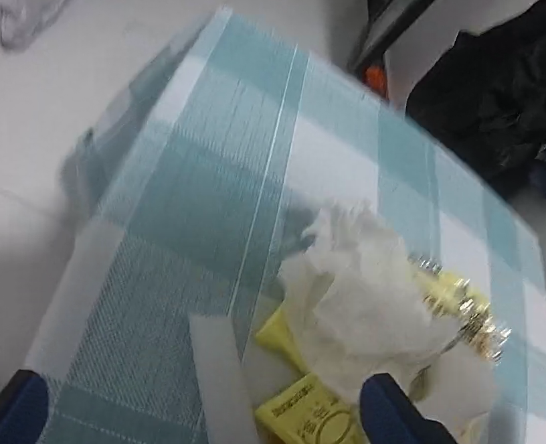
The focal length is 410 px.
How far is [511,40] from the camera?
479 mm

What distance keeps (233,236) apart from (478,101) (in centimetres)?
45.4

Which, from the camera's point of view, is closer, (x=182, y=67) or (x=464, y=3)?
(x=182, y=67)

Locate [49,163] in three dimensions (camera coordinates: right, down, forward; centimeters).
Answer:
(-35.9, -10.5, 59.8)

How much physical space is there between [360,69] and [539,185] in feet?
2.260

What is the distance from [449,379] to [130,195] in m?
0.163

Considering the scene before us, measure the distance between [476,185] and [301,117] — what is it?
0.218m

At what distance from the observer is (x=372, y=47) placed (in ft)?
3.272

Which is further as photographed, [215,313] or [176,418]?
[215,313]

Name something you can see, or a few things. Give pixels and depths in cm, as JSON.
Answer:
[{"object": "long white foam strip", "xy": [232, 414], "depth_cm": 16.2}]

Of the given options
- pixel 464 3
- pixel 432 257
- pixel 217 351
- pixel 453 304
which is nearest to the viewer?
pixel 217 351

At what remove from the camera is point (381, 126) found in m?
0.327

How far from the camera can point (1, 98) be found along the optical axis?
596 millimetres

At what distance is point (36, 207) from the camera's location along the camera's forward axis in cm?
55.7

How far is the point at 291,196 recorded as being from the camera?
23.7 centimetres

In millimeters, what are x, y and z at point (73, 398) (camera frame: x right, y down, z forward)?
(-73, 66, 131)

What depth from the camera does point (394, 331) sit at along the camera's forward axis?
0.543 ft

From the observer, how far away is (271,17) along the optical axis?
1.168 metres
